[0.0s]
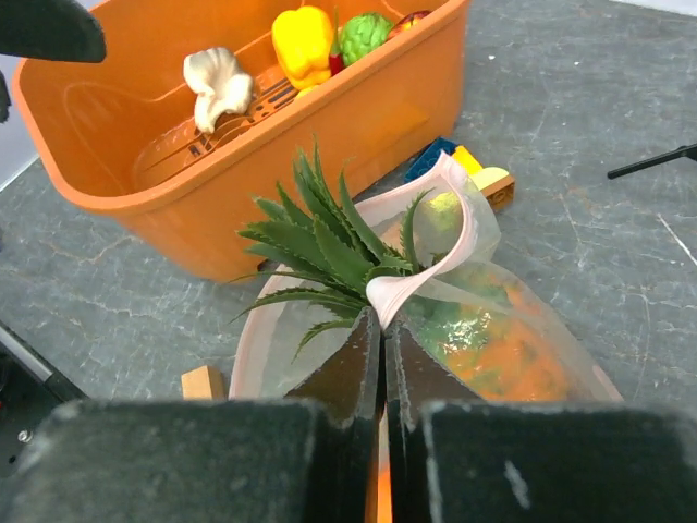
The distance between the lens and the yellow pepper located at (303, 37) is 51.3 cm.
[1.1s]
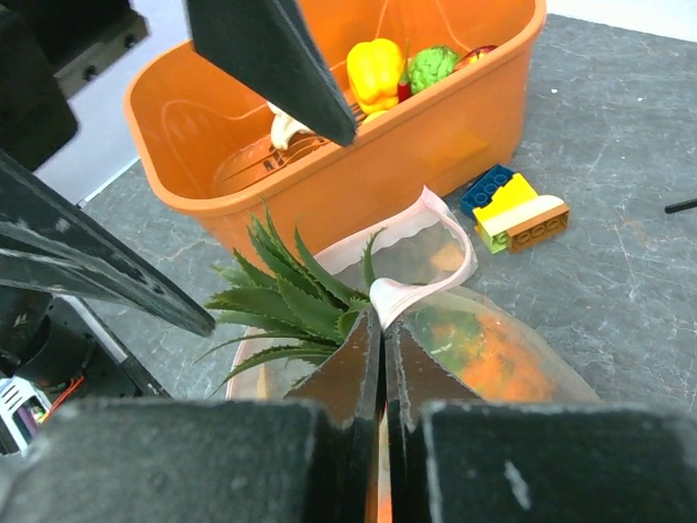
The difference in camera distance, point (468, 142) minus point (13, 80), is 30.0 cm.
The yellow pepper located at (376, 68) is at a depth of 54.6 cm.
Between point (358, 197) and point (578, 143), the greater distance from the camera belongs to point (578, 143).
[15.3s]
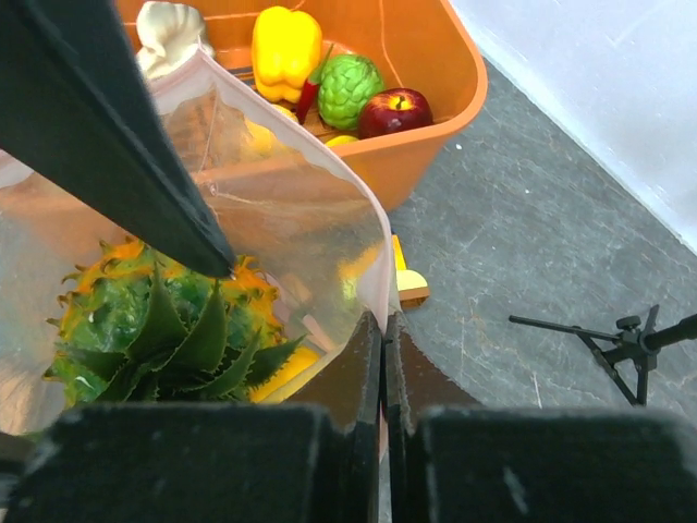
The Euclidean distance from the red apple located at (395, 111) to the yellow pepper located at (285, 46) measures 13.6 cm.
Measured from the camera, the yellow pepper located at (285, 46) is 46.3 cm away.
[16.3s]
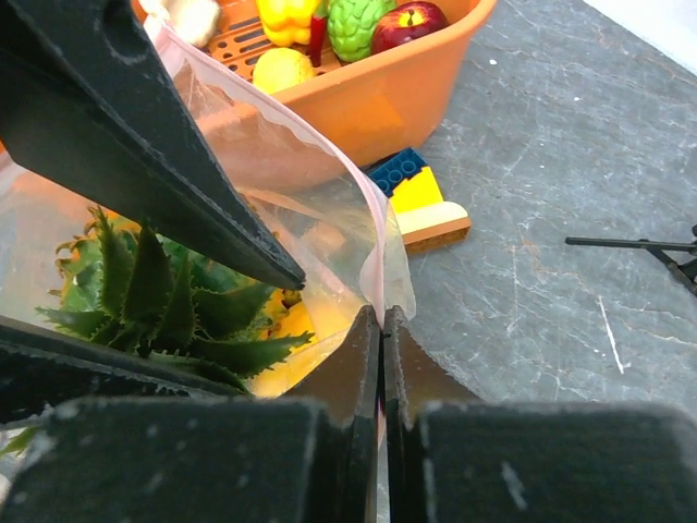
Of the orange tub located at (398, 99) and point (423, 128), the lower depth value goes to the orange tub located at (398, 99).
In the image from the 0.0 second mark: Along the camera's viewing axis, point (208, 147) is 55.4 cm out.
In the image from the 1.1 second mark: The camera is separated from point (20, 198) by 11.3 cm.
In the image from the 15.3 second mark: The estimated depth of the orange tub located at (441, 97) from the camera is 43.4 cm.
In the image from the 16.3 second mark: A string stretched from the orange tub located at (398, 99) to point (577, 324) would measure 24.5 cm.
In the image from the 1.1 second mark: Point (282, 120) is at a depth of 58.0 cm.
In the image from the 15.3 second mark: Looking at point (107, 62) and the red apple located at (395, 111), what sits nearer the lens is point (107, 62).
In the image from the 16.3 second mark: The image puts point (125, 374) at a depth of 8.7 cm.
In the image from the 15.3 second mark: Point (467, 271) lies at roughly 48.7 cm from the camera.
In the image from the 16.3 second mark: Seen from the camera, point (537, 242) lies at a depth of 42.5 cm.
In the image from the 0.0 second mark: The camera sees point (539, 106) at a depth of 50.1 cm.
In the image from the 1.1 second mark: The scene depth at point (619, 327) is 38.7 cm.
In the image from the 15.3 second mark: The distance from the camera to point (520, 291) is 48.8 cm.
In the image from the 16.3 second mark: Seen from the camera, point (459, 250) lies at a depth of 42.6 cm.
